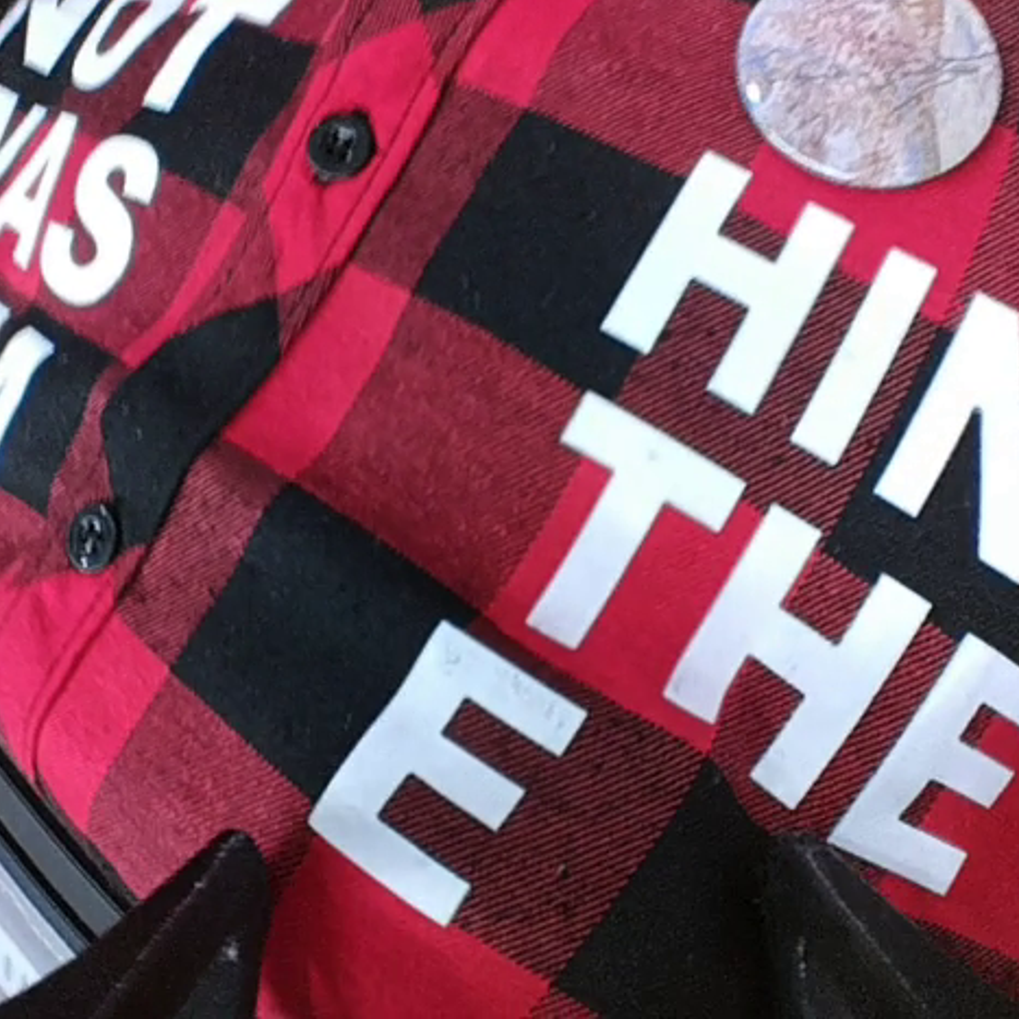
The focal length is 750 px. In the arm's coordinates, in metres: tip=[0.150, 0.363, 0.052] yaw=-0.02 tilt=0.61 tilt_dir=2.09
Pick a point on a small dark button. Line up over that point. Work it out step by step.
Small dark button: pixel (341, 145)
Going straight down, the gripper lands at: (526, 867)
Gap right in the image ≈ -0.034 m
Gap up in the image ≈ 0.115 m
Image right, in the arm's axes = (cos(yaw), sin(yaw)) = (cos(-0.02), sin(-0.02)) = (1.000, -0.020)
Image up, in the arm's axes = (-sin(yaw), cos(yaw)) = (0.020, 1.000)
Move = gap right × image right + gap up × image up = -0.034 × (1.000, -0.020) + 0.115 × (0.020, 1.000) = (-0.032, 0.116) m
Goal = tip + move = (0.150, 0.363) + (-0.032, 0.116) = (0.118, 0.479) m
Length of the move = √((-0.032)² + 0.116²) = 0.120 m
Lined up to begin with (within 0.02 m)? 0.120 ≥ 0.02, so no
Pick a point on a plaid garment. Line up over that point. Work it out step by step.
Plaid garment: pixel (321, 396)
Going straight down, the gripper lands at: (526, 867)
Gap right in the image ≈ -0.036 m
Gap up in the image ≈ 0.070 m
Image right, in the arm's axes = (cos(yaw), sin(yaw)) = (cos(-0.02), sin(-0.02)) = (1.000, -0.020)
Image up, in the arm's axes = (-sin(yaw), cos(yaw)) = (0.020, 1.000)
Move = gap right × image right + gap up × image up = -0.036 × (1.000, -0.020) + 0.070 × (0.020, 1.000) = (-0.035, 0.071) m
Goal = tip + move = (0.150, 0.363) + (-0.035, 0.071) = (0.115, 0.434) m
Length of the move = √((-0.035)² + 0.071²) = 0.079 m
Lined up to begin with (within 0.02 m)? 0.079 ≥ 0.02, so no
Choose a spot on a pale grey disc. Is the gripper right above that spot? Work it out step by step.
Pale grey disc: pixel (869, 68)
Going straight down, the gripper lands at: (526, 867)
Gap right in the image ≈ 0.056 m
Gap up in the image ≈ 0.120 m
Image right, in the arm's axes = (cos(yaw), sin(yaw)) = (cos(-0.02), sin(-0.02)) = (1.000, -0.020)
Image up, in the arm's axes = (-sin(yaw), cos(yaw)) = (0.020, 1.000)
Move = gap right × image right + gap up × image up = 0.056 × (1.000, -0.020) + 0.120 × (0.020, 1.000) = (0.058, 0.119) m
Goal = tip + move = (0.150, 0.363) + (0.058, 0.119) = (0.208, 0.482) m
Length of the move = √(0.058² + 0.119²) = 0.132 m
Lined up (within 0.02 m)? 0.132 ≥ 0.02, so no
